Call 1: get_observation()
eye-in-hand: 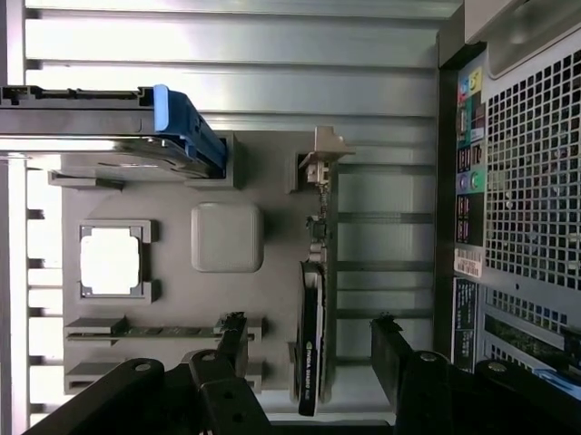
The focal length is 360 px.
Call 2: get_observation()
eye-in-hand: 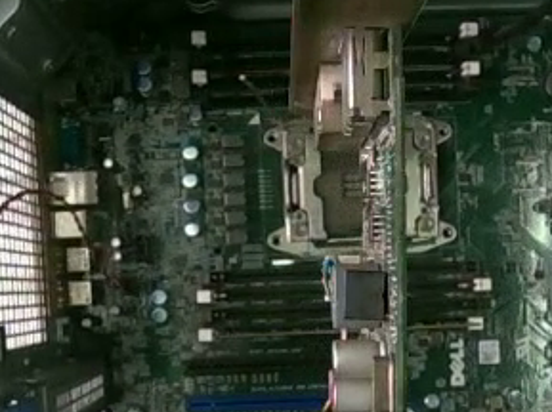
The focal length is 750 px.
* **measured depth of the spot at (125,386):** 40.8 cm.
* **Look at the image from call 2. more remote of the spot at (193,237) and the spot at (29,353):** The spot at (193,237).
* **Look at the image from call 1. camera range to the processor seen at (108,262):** 26.6 cm.
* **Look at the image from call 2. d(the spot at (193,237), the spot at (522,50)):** 20.8 cm.
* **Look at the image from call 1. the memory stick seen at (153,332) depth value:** 26.8 cm.
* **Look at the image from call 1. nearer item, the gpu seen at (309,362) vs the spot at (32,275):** The gpu seen at (309,362).
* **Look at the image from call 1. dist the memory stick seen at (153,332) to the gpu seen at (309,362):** 12.6 cm.
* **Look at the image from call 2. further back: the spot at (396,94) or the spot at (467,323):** The spot at (467,323).
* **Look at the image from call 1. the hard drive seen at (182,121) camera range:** 13.3 cm.
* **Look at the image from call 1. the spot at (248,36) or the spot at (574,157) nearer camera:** The spot at (574,157).
